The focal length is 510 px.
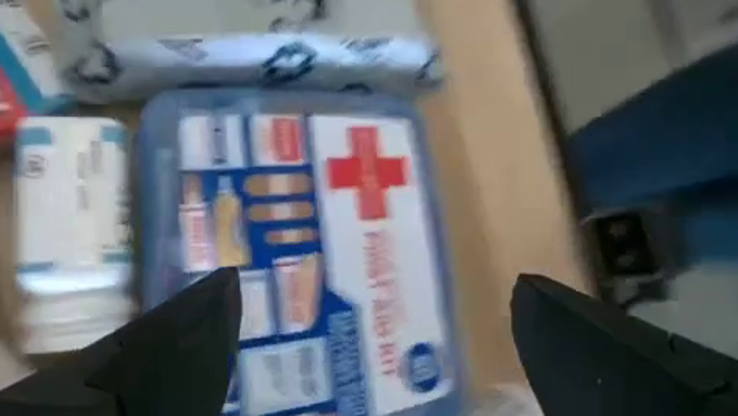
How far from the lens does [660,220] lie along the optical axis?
0.30m

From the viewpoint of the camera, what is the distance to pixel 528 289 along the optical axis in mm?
100

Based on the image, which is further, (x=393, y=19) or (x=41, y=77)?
(x=393, y=19)

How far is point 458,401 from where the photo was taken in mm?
242

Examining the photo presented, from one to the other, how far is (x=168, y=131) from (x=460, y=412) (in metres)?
0.18

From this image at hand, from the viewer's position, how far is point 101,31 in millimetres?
195

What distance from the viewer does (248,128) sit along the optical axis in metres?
0.22

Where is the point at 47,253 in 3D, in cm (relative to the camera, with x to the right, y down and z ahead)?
(-11.5, 1.6, 17.2)

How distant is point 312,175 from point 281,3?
81 mm

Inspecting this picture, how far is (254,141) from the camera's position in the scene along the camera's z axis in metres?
0.22

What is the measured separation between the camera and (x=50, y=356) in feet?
0.63

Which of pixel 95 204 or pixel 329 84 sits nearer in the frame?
pixel 95 204

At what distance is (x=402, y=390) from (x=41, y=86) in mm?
199

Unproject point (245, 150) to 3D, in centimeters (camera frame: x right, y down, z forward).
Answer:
(-5.4, -2.5, 21.6)

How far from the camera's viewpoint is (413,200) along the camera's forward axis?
0.25 m

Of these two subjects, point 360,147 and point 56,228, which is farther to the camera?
point 360,147

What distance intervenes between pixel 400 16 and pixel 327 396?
0.615 ft

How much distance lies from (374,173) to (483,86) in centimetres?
13.8

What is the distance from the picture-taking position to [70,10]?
0.21 meters

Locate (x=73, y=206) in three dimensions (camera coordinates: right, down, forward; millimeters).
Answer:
(-109, -1, 178)

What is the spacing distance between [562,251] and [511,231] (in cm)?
4.3
